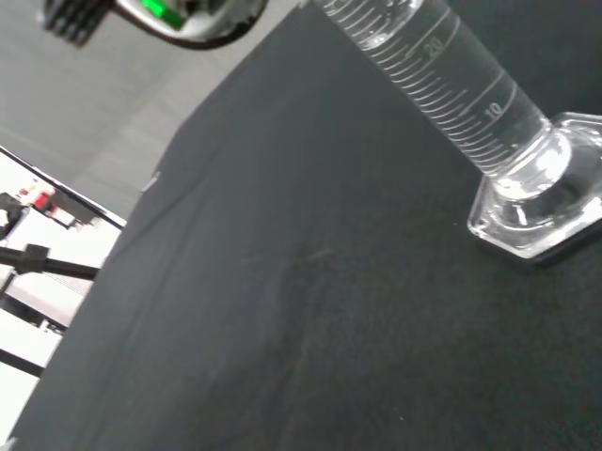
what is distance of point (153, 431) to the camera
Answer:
13.2 in
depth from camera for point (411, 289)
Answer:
9.0 in
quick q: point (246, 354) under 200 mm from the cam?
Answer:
no
